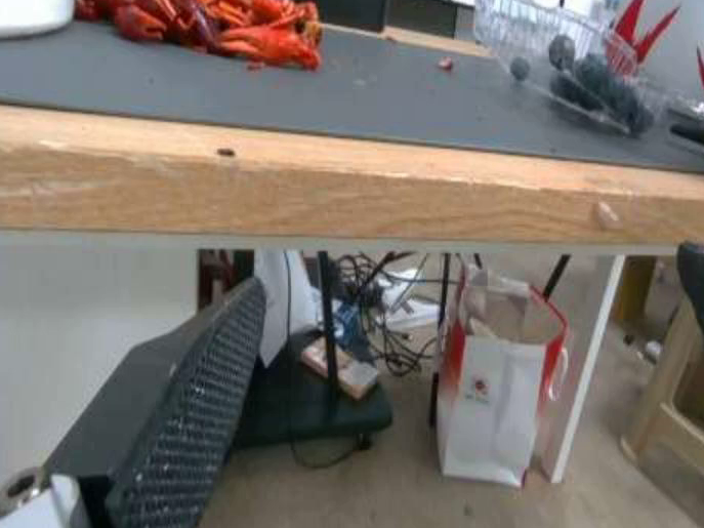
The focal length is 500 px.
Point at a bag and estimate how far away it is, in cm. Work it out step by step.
Location: (503, 363)
Opposite edges: (439, 367), (557, 392)
Span in pixels = √((557 − 439)² + (392 − 367)²) = 121 px
True span ≈ 29.4 cm
Depth = focal length × true span / span in pixels = 500 × 29.4 / 121 = 121.5 cm
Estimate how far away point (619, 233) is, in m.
0.27
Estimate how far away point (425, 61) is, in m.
0.51
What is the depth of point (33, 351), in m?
0.80
